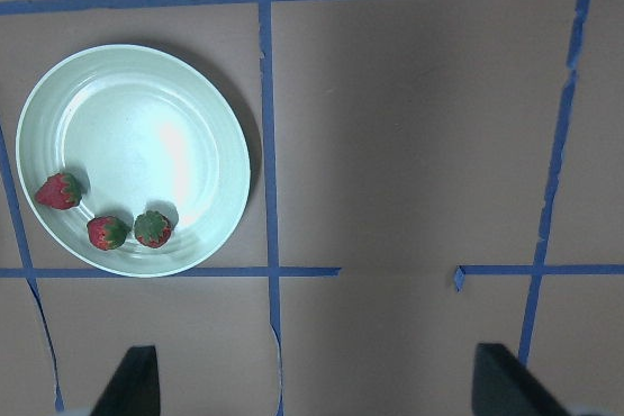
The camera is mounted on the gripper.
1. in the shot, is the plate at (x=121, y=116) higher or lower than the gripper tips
higher
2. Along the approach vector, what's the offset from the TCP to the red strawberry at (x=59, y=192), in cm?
28.6 cm
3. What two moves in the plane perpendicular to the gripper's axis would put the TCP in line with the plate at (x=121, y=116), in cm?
left: 14.6 cm / up: 7.3 cm
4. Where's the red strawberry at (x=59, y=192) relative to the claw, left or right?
left
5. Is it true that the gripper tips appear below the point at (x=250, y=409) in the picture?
no
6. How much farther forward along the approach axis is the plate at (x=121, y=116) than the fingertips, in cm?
29.6 cm
